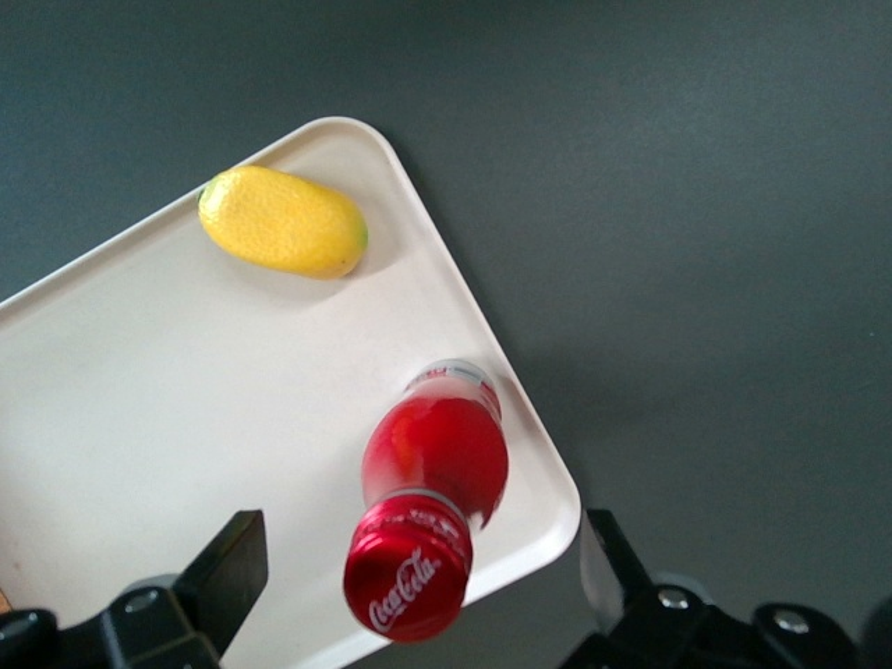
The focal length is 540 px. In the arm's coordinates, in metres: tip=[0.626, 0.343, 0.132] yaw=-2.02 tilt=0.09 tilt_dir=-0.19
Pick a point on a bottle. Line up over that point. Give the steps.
Bottle: at (434, 530)
Spot straight below the gripper: (418, 519)
Error right in the picture ≈ 0.007 m
Error up in the picture ≈ 0.009 m (measured in the arm's xy plane; from this camera angle, the point appears below the landing spot)
Picture right, in the arm's axes = (cos(yaw), sin(yaw)) = (cos(-2.02), sin(-2.02)) = (-0.434, -0.901)
Picture up, in the arm's axes = (-sin(yaw), cos(yaw)) = (0.901, -0.434)
Move = error right × picture right + error up × picture up = 0.007 × (-0.434, -0.901) + 0.009 × (0.901, -0.434) = (0.005, -0.010) m
Target = tip + move = (0.626, 0.343) + (0.005, -0.010) = (0.631, 0.333) m
Length of the move = √(0.005² + (-0.010)²) = 0.011 m
Lined up to begin with (within 0.02 m)? 0.011 < 0.02, so yes
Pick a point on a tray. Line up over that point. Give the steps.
Tray: at (169, 404)
Spot straight below the gripper: (418, 519)
Error right in the picture ≈ -0.153 m
Error up in the picture ≈ 0.012 m
Picture right, in the arm's axes = (cos(yaw), sin(yaw)) = (cos(-2.02), sin(-2.02)) = (-0.434, -0.901)
Picture up, in the arm's axes = (-sin(yaw), cos(yaw)) = (0.901, -0.434)
Move = error right × picture right + error up × picture up = -0.153 × (-0.434, -0.901) + 0.012 × (0.901, -0.434) = (0.077, 0.133) m
Target = tip + move = (0.626, 0.343) + (0.077, 0.133) = (0.703, 0.476) m
Length of the move = √(0.077² + 0.133²) = 0.154 m
Lined up to begin with (within 0.02 m)? 0.154 ≥ 0.02, so no
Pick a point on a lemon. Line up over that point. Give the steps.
Lemon: at (282, 222)
Spot straight below the gripper: (418, 519)
Error right in the picture ≈ -0.070 m
Error up in the picture ≈ 0.104 m
Picture right, in the arm's axes = (cos(yaw), sin(yaw)) = (cos(-2.02), sin(-2.02)) = (-0.434, -0.901)
Picture up, in the arm's axes = (-sin(yaw), cos(yaw)) = (0.901, -0.434)
Move = error right × picture right + error up × picture up = -0.070 × (-0.434, -0.901) + 0.104 × (0.901, -0.434) = (0.124, 0.018) m
Target = tip + move = (0.626, 0.343) + (0.124, 0.018) = (0.750, 0.361) m
Length of the move = √(0.124² + 0.018²) = 0.125 m
Lined up to begin with (within 0.02 m)? 0.125 ≥ 0.02, so no
